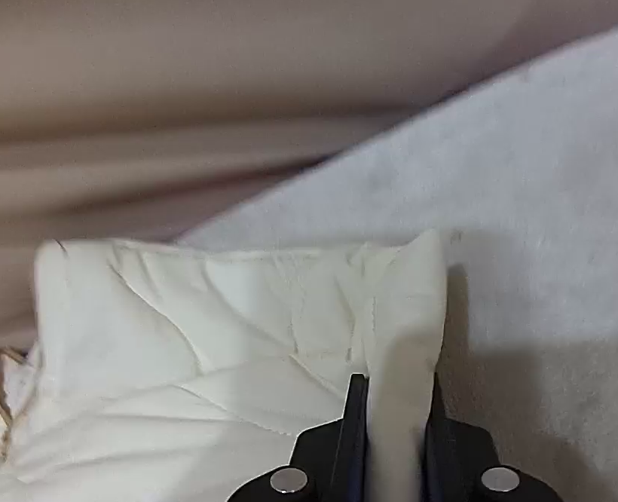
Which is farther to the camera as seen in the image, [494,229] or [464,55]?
[464,55]

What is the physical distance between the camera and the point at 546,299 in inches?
4.44

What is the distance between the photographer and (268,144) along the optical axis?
0.226 m

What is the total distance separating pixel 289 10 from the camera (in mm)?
179

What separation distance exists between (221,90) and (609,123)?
16.3cm

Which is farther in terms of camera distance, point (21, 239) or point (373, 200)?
point (21, 239)

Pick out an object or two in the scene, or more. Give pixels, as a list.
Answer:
- jacket (215, 341)

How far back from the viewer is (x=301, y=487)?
2.98 inches

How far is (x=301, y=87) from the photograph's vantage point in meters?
0.208

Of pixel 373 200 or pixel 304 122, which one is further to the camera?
pixel 304 122

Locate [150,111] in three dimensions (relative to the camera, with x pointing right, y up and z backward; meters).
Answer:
(-0.079, 0.067, -0.211)

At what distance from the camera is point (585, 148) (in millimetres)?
124

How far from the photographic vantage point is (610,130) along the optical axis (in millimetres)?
122

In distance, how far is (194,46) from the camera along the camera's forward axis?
0.614 feet

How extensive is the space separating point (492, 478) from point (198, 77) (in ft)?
0.636

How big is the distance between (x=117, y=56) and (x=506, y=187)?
6.75 inches

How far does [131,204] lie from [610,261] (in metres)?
0.241

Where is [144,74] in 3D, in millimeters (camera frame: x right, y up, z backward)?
(-78, 80, -194)
